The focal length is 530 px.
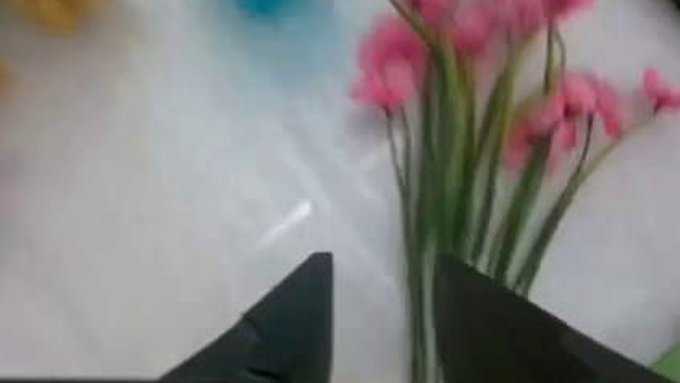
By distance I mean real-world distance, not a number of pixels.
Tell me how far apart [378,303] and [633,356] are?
0.365 ft

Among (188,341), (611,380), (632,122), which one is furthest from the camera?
(632,122)

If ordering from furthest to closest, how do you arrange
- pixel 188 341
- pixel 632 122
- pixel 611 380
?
pixel 632 122 > pixel 188 341 > pixel 611 380

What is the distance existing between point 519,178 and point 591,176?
0.037 m

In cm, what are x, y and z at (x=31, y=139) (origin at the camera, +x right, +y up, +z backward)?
(-14.2, 2.4, -23.7)

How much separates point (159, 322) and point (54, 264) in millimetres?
53

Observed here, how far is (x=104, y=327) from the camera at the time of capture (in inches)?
8.69

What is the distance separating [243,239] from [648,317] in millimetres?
180

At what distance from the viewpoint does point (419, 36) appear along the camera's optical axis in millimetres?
229

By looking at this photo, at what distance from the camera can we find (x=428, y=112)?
0.240m

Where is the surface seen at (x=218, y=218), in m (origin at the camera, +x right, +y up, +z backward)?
(-0.054, -0.012, -0.232)

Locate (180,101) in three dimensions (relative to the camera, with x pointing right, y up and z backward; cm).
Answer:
(-7.5, 4.3, -24.3)

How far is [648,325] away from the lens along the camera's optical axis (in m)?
0.226

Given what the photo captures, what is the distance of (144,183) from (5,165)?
64 millimetres

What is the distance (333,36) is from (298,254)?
0.350 feet

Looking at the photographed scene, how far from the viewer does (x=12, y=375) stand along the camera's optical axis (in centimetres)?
21.5

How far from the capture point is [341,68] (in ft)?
0.816

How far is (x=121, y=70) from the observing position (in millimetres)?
246

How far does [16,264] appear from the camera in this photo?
8.85 inches

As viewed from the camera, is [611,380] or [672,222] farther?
[672,222]

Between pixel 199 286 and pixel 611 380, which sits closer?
pixel 611 380

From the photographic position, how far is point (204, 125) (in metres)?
0.241

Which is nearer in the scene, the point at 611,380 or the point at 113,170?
the point at 611,380
